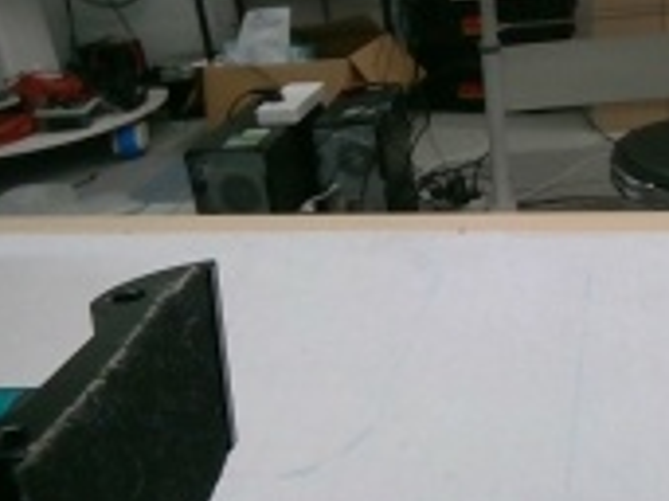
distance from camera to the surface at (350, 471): 29 cm
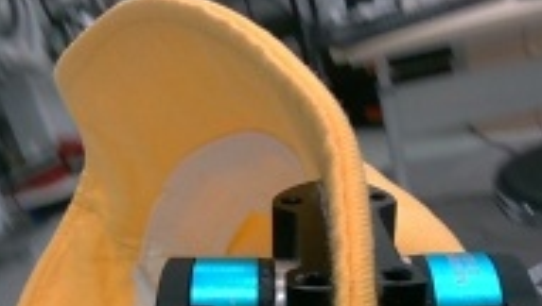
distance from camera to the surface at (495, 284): 9 cm
